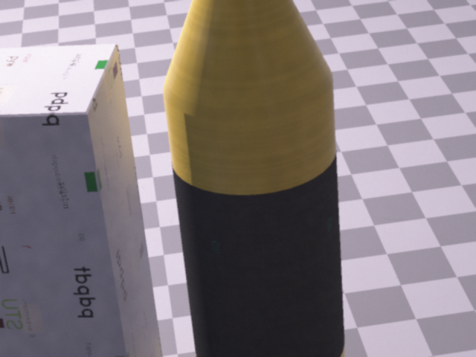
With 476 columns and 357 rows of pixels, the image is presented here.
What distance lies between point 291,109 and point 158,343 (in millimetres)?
162

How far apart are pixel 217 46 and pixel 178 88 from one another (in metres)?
0.03

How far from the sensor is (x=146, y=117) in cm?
91.2

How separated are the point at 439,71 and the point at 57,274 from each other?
52.6cm

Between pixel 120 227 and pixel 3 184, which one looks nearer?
pixel 3 184

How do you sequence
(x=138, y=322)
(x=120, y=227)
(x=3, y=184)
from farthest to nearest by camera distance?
1. (x=138, y=322)
2. (x=120, y=227)
3. (x=3, y=184)

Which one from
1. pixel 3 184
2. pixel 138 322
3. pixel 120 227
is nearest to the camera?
pixel 3 184

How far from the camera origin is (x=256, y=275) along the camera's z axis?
52.2 cm

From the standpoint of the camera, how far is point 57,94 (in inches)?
18.46

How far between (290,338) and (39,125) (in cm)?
16.4

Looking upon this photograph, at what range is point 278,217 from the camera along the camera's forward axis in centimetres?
50.8

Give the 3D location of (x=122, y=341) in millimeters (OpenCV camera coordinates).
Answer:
(-51, 71, 507)

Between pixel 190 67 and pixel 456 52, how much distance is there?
52.5 centimetres

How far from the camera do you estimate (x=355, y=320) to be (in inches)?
26.14

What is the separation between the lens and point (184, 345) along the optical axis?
2.153 ft

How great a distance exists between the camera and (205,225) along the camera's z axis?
1.698 ft

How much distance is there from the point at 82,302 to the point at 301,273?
0.10m

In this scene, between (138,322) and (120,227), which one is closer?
(120,227)

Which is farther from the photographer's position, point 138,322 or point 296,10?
point 138,322

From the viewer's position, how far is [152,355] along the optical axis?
1.872ft

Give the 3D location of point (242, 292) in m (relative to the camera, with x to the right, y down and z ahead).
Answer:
(0.002, 0.052, 0.528)

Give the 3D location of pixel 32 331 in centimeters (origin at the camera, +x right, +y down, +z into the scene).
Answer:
(-9.0, 6.7, 50.9)

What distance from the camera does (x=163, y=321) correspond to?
677 mm
